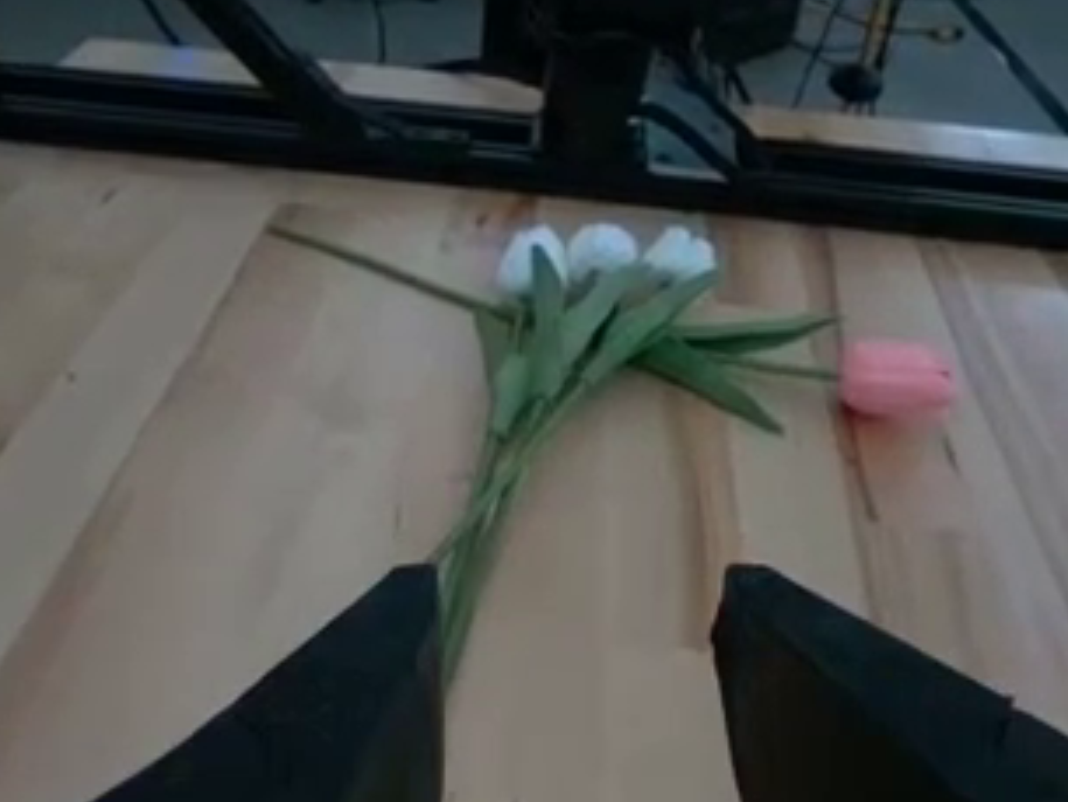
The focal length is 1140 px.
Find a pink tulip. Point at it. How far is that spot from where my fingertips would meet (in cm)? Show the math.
Where the fingertips would meet: at (594, 611), depth ≈ 10.9 cm
Pink tulip: at (898, 379), depth ≈ 46.5 cm
Ahead = object depth − fingertip depth = 46.5 − 10.9 = 35.6 cm
Right of the fingertips ≈ 15.9 cm
Down from the fingertips ≈ -3.4 cm
Total distance = √(ahead² + right² + down²) = √(35.6² + 15.9² + (-3.4)²) = 39.1 cm
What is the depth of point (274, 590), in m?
0.376
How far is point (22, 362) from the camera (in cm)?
47.1
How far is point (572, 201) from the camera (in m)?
0.628
